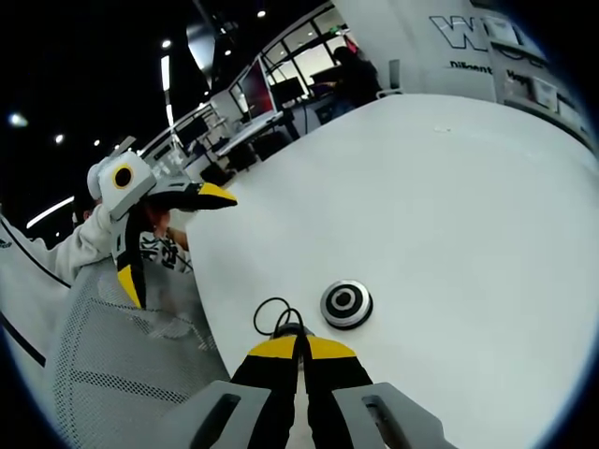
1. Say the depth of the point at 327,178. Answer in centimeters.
34.8 cm.
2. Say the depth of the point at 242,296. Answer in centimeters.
22.8 cm.
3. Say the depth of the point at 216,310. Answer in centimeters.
22.8 cm.
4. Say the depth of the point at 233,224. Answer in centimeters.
37.3 cm.
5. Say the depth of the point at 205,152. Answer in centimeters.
308.7 cm.
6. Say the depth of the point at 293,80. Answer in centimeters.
198.8 cm.
